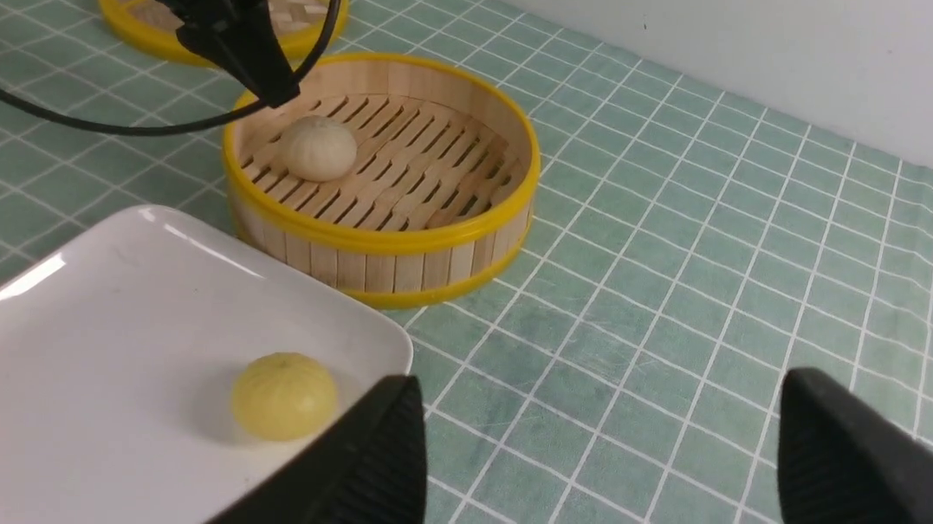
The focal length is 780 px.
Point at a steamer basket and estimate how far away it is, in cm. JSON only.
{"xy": [407, 230], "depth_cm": 51.3}
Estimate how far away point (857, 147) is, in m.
0.815
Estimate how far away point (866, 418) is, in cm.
9.8
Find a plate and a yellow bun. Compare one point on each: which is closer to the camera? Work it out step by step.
Plate: at (141, 314), depth ≈ 49.5 cm
Yellow bun: at (284, 391), depth ≈ 43.2 cm
Comparison: 43.2 < 49.5
Closer: yellow bun
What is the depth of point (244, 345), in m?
0.493
